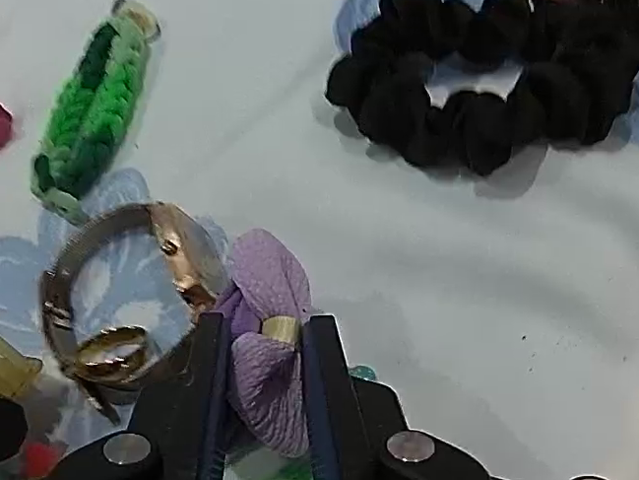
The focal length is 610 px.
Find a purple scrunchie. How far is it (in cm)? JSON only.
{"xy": [266, 274], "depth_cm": 12.9}
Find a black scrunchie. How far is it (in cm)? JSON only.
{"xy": [578, 56], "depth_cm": 14.5}
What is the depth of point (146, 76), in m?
0.228
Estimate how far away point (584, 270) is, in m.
0.133
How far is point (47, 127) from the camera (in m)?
0.220
